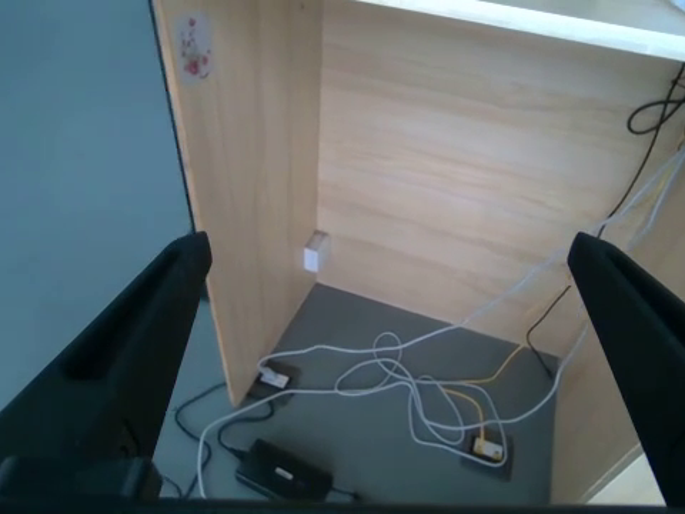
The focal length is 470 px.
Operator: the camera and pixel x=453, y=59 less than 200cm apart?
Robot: Yes
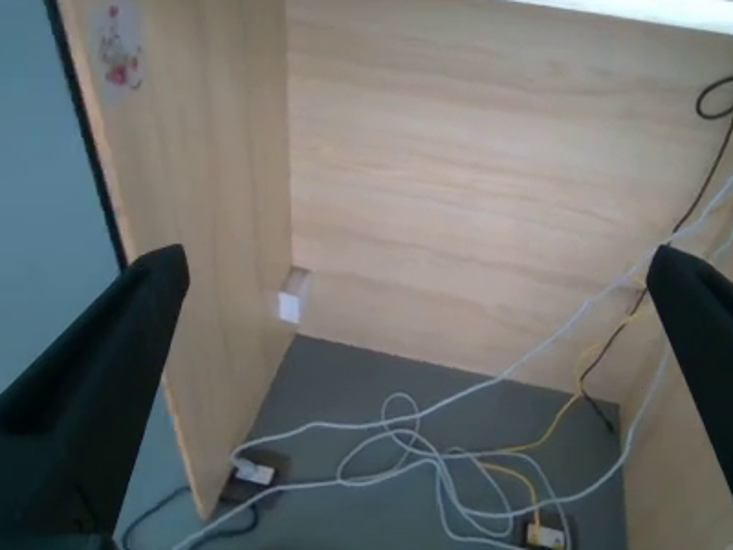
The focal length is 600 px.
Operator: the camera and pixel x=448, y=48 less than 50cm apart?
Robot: No
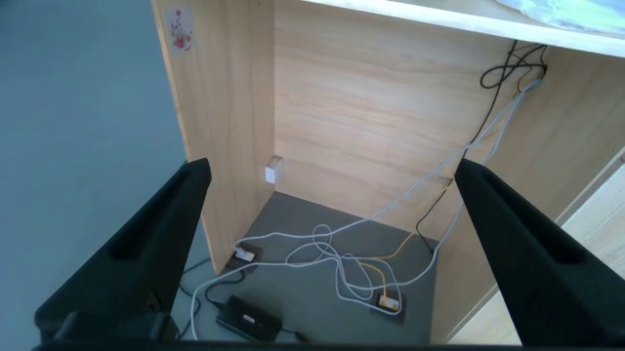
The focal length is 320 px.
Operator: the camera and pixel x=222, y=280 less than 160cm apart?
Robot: Yes
